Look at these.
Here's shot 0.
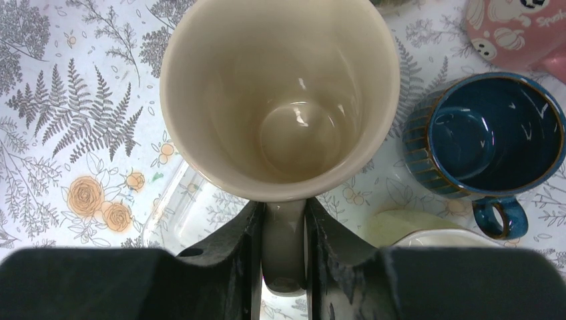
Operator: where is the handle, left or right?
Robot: right
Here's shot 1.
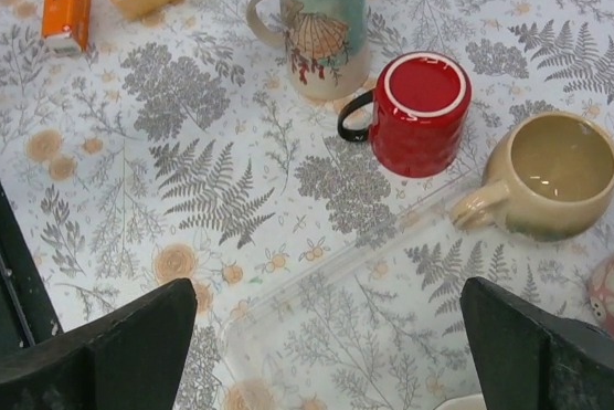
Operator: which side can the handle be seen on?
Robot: right
